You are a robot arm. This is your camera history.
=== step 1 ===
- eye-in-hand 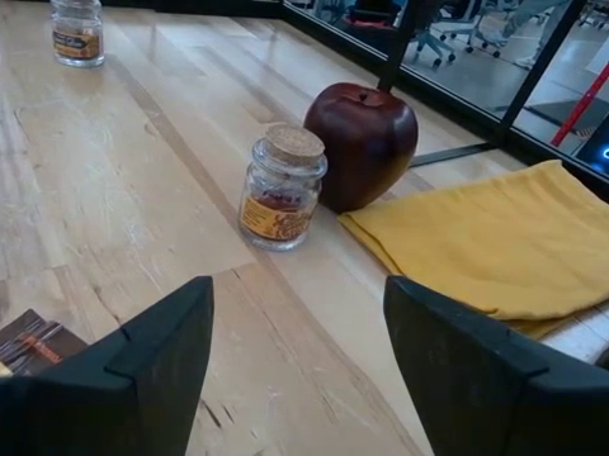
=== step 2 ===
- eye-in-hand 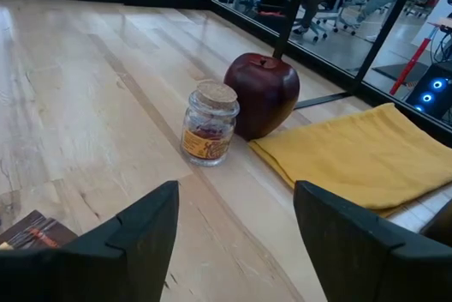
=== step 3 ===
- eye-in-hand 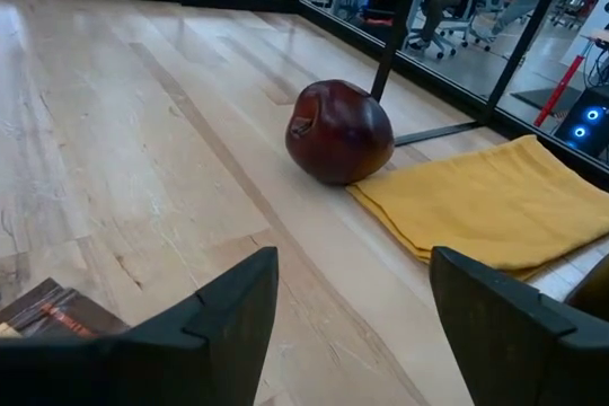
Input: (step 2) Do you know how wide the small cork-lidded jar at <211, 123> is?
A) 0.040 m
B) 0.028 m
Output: A) 0.040 m
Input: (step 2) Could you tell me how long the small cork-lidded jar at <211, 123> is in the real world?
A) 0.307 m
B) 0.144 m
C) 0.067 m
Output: C) 0.067 m
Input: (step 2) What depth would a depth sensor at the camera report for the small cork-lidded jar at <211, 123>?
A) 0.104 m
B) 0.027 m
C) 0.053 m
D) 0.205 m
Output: D) 0.205 m
